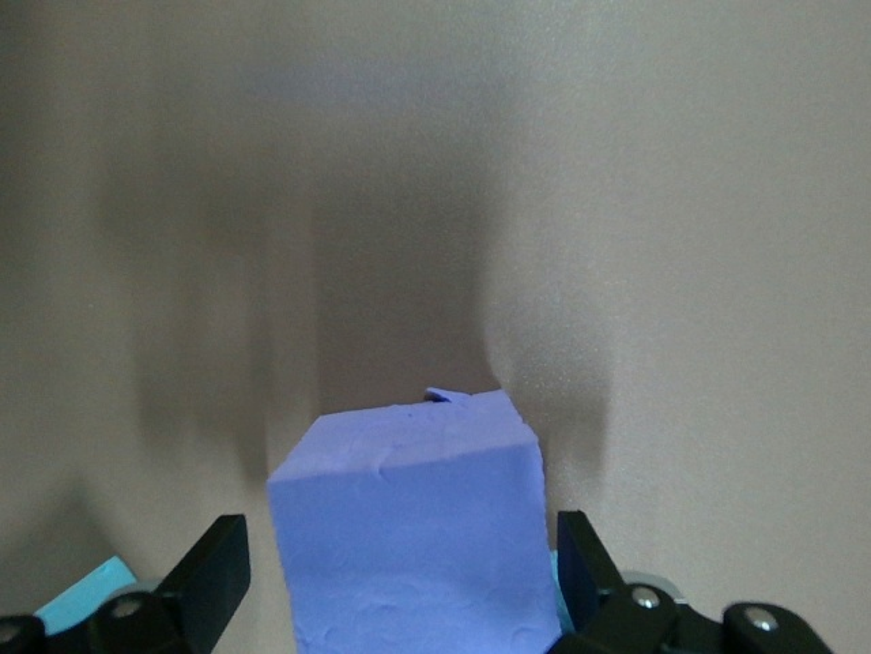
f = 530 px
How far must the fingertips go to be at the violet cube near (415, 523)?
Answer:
5.1 centimeters
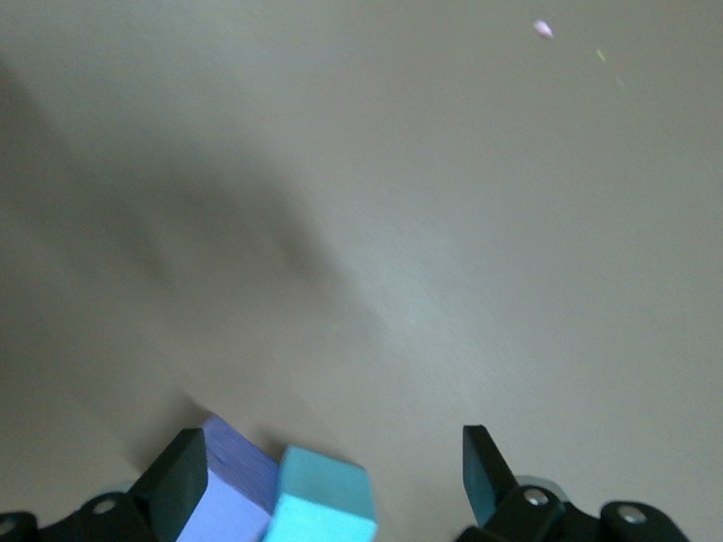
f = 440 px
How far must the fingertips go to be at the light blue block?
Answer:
13.7 centimeters
